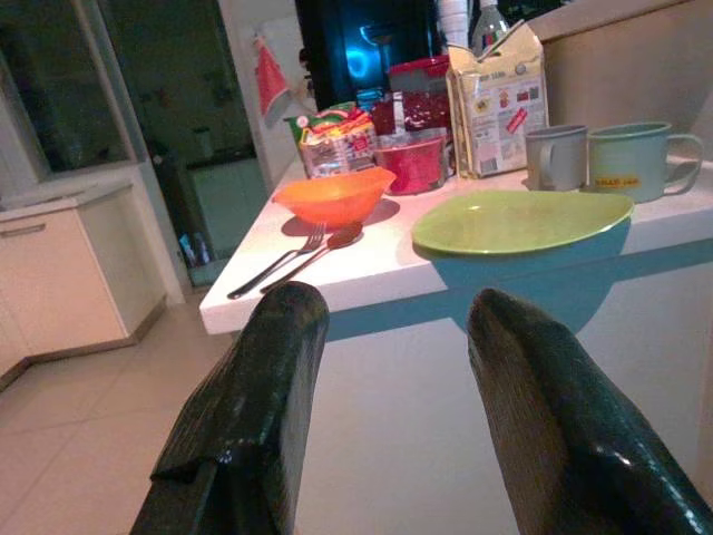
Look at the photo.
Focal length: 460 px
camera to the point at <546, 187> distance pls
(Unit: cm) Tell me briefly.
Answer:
The distance from the camera to the point at <546, 187> is 61.6 centimeters.
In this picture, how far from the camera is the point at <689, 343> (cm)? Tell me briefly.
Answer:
The point at <689, 343> lies at roughly 53.5 centimeters from the camera.
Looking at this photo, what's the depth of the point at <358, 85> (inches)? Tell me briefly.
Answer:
The point at <358, 85> has a depth from the camera of 36.8 inches.
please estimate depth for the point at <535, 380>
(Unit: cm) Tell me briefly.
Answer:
Along the camera's viewing axis, the point at <535, 380> is 6.7 centimeters out.
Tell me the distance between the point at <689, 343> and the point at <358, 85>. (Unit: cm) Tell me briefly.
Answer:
Taking depth into account, the point at <689, 343> and the point at <358, 85> are 73.3 centimeters apart.
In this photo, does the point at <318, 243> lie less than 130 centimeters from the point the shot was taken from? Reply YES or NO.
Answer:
YES.
